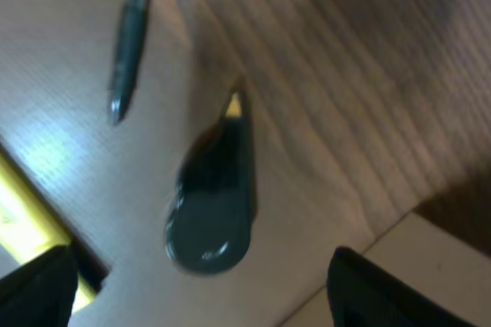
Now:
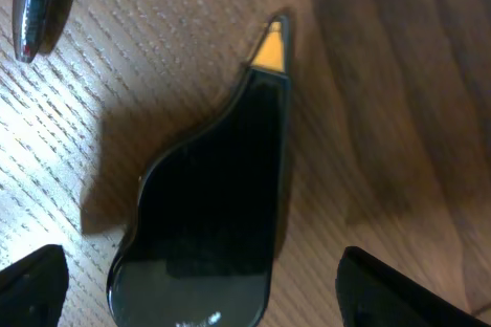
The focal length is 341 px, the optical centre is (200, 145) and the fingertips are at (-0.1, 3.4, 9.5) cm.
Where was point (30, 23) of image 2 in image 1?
[117, 108]
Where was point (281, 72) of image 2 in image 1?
[240, 117]
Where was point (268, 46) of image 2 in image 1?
[232, 105]
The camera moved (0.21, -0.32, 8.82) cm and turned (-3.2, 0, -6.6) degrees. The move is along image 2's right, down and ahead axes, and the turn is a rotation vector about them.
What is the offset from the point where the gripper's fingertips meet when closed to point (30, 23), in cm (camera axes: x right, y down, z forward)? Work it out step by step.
In image 1: (117, 108)
Lens distortion: small
With the camera's turn undone = (117, 108) rotated by (3.2, 0, 6.6) degrees = (122, 79)
Shift in x = 122 - 30 = 92 px
Pixels from centre = 122 - 200 = -78 px
Depth = (focal length * move right - pixels from centre * move ahead) / shift = (341 * 0.21 - (-78) * 8.82) / 92 = (71.61 - (-687.96)) / 92 = 759.57 / 92 = 8.3 cm
Right of the camera = (x - centre x) * depth / focal length = (30 - 200) * 8.3 / 341 = -4.1 cm
Down from the camera = (y - centre y) * depth / focal length = (23 - 145) * 8.3 / 341 = -3.0 cm
From the fingertips = (right, down, depth) - fingertips = (-4.1, -3.0, 8.3) - (-0.1, 3.4, 9.5) = (-4.0, -6.4, -1.2) cm
Would the fingertips close on that exact spot? no
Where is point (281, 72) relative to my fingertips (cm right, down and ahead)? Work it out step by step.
In image 1: (240, 117)
Lens distortion: small
With the camera's turn undone = (240, 117) rotated by (3.2, 0, 6.6) degrees = (244, 103)
Shift in x = 244 - 281 = -37 px
Pixels from centre = 244 - 200 = 44 px
Depth = (focal length * move right - pixels from centre * move ahead) / shift = (341 * 0.21 - 44 * 8.82) / (-37) = (71.61 - 388.08) / (-37) = -316.47 / (-37) = 8.6 cm
Right of the camera = (x - centre x) * depth / focal length = (281 - 200) * 8.6 / 341 = 2.0 cm
Down from the camera = (y - centre y) * depth / focal length = (72 - 145) * 8.6 / 341 = -1.8 cm
From the fingertips = (right, down, depth) - fingertips = (2.0, -1.8, 8.6) - (-0.1, 3.4, 9.5) = (2.1, -5.2, -0.9) cm
Would the fingertips close on that exact spot? no
